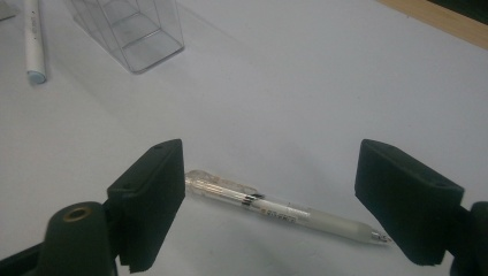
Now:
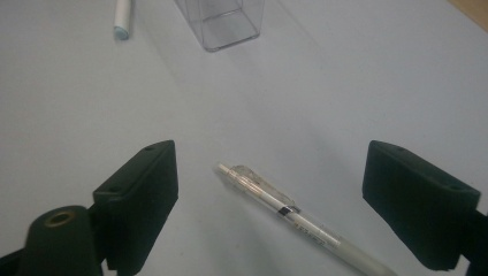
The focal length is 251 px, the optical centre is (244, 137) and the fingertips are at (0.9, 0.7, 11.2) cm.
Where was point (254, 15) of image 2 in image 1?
[175, 31]
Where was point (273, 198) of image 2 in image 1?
[233, 191]
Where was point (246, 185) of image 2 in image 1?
[203, 187]
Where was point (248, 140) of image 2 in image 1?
[196, 146]
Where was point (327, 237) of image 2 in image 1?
[296, 212]
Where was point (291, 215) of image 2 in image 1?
[256, 203]
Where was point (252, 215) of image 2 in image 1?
[218, 216]
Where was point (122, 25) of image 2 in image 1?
[37, 69]
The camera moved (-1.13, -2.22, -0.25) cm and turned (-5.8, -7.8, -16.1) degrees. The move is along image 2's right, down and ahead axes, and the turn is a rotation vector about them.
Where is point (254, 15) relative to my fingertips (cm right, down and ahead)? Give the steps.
Match in image 1: (175, 31)
Lens distortion: small
Corrected for the turn = (175, 31) rotated by (5.8, 7.8, 16.1) degrees = (244, -9)
Shift in y = -9 - 15 = -24 px
Pixels from centre = -9 - 137 = -146 px
Depth = (focal length * move down - pixels from centre * move ahead) / shift = (251 * (-2.22) - (-146) * (-0.25)) / (-24) = (-557.22 - 36.5) / (-24) = -593.72 / (-24) = 24.7 cm
Right of the camera ≈ 1.1 cm
Down from the camera ≈ -12.2 cm
Offset = (right, down, depth) - fingertips = (1.1, -12.2, 24.7) - (0.9, 0.7, 11.2) = (0.2, -12.9, 13.5) cm
Between the fingers? no
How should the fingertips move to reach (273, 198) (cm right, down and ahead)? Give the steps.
Match in image 1: (233, 191)
Lens distortion: small
Corrected for the turn = (233, 191) rotated by (5.8, 7.8, 16.1) degrees = (256, 165)
Shift in y = 165 - 198 = -33 px
Pixels from centre = 165 - 137 = 28 px
Depth = (focal length * move down - pixels from centre * move ahead) / shift = (251 * (-2.22) - 28 * (-0.25)) / (-33) = (-557.22 - (-7)) / (-33) = -550.22 / (-33) = 16.7 cm
Right of the camera = (x - centre x) * depth / focal length = (273 - 244) * 16.7 / 251 = 1.9 cm
Down from the camera = (y - centre y) * depth / focal length = (198 - 137) * 16.7 / 251 = 4.1 cm
Offset = (right, down, depth) - fingertips = (1.9, 4.1, 16.7) - (0.9, 0.7, 11.2) = (1.0, 3.4, 5.5) cm
Between the fingers? no
